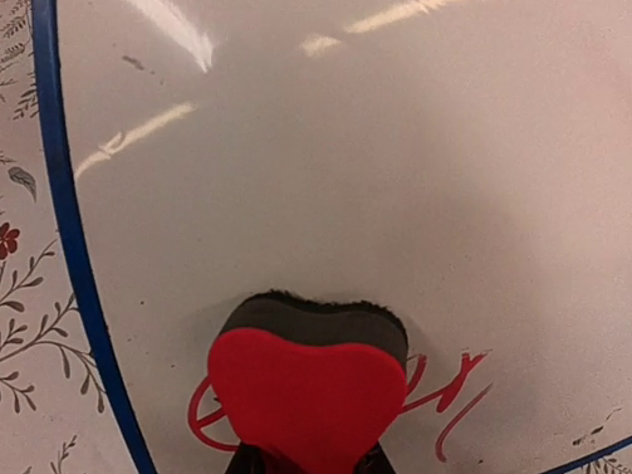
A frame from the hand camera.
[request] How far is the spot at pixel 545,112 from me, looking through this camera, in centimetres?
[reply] The depth is 8.8 centimetres.
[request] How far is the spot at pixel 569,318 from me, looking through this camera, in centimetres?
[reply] The depth is 11.3 centimetres.
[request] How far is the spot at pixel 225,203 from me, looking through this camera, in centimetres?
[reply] The depth is 8.6 centimetres.
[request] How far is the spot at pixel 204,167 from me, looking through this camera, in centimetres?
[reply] The depth is 8.3 centimetres.
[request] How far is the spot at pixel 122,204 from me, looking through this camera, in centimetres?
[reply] The depth is 8.4 centimetres.
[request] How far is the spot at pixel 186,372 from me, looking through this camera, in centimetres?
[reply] The depth is 10.0 centimetres.
